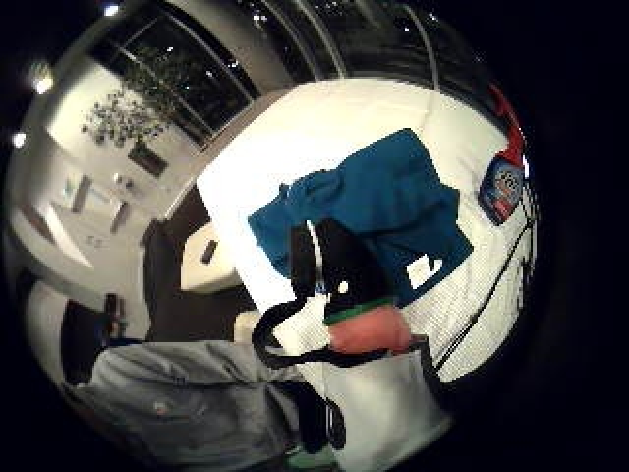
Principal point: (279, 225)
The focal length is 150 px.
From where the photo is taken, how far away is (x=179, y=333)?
1.138 m

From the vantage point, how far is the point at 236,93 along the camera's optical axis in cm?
237.3

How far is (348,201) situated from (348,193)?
0.047 ft

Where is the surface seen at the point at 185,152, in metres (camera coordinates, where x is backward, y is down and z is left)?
(-2.295, -1.320, 1.673)

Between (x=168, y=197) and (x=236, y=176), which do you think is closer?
(x=236, y=176)

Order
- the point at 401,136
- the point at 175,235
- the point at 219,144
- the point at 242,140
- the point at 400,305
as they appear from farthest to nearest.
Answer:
1. the point at 175,235
2. the point at 219,144
3. the point at 242,140
4. the point at 401,136
5. the point at 400,305

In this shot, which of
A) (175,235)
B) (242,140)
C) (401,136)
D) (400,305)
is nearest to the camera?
(400,305)

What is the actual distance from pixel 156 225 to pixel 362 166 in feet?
11.389

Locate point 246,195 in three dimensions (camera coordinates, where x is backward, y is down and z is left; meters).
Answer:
(-0.450, -0.091, 0.097)

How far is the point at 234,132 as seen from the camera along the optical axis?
35.76 inches

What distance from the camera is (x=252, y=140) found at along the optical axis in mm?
626

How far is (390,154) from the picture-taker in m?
0.217

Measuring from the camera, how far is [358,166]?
0.240 m

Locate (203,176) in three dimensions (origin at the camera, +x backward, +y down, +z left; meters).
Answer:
(-0.741, -0.267, 0.404)

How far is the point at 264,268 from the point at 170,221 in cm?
306.9

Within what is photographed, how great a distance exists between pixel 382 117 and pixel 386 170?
0.264 m

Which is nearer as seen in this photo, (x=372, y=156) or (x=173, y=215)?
(x=372, y=156)

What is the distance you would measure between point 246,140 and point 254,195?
15.88 inches

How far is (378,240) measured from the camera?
0.206 m

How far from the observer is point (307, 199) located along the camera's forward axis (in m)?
0.267

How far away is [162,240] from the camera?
7.437 feet

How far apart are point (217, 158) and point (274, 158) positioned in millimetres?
465

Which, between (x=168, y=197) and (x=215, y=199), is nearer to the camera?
(x=215, y=199)
